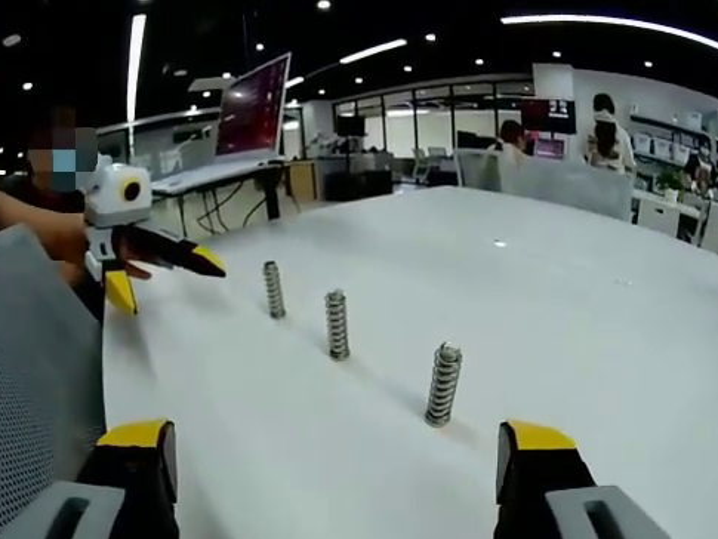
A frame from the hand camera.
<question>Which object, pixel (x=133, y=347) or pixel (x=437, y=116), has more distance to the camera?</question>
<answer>pixel (x=437, y=116)</answer>
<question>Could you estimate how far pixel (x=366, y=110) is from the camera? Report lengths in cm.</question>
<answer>548.5 cm</answer>
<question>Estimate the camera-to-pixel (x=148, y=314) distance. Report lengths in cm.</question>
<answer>33.0 cm</answer>
